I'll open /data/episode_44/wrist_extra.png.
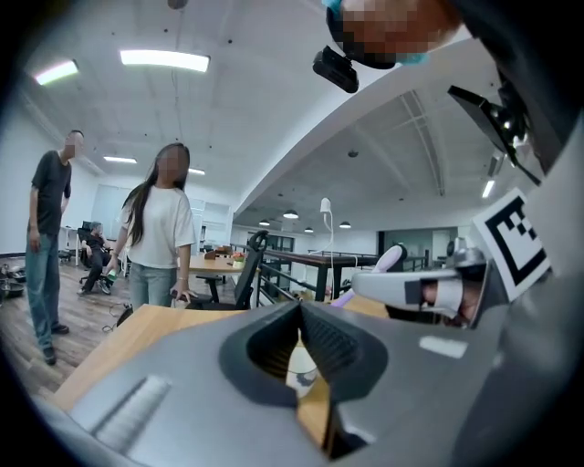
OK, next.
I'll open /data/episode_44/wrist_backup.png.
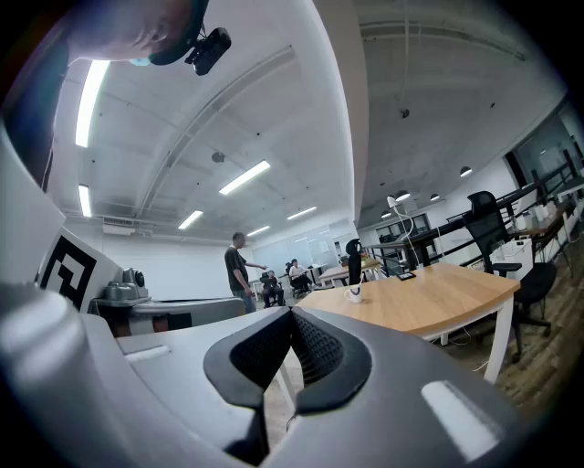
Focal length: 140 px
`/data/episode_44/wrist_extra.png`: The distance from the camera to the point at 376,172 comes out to 3.43 metres.
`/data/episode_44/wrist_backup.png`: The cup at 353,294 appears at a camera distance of 0.72 metres.
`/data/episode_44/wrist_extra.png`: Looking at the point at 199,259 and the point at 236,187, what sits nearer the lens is the point at 199,259.
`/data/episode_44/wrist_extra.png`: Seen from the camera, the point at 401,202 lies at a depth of 4.40 metres.
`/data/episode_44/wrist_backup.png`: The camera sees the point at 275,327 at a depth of 0.08 metres.
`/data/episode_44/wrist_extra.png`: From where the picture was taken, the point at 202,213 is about 4.03 metres away.
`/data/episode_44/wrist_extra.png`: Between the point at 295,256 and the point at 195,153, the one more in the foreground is the point at 295,256.
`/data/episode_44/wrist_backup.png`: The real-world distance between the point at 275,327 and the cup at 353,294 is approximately 0.78 metres.
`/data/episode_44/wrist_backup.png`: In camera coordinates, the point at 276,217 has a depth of 6.02 metres.
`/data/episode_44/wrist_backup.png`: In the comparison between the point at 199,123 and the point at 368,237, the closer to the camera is the point at 199,123.
